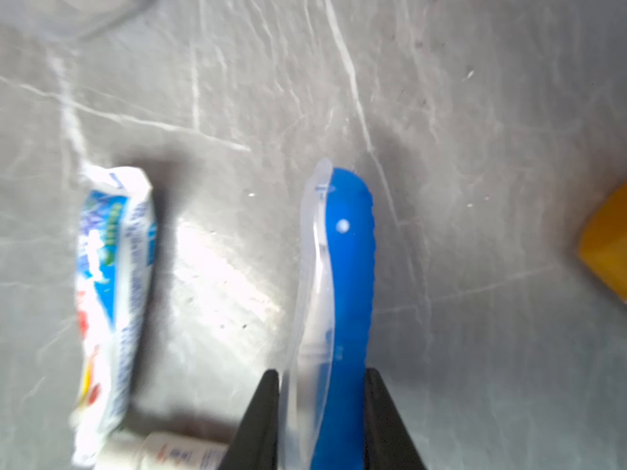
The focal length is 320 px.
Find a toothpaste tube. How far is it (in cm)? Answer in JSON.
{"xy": [116, 240], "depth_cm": 10.3}
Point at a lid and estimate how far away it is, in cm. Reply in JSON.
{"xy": [119, 455], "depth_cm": 11.4}
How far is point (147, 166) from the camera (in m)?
0.118
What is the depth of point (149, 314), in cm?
12.2
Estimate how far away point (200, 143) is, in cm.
11.5
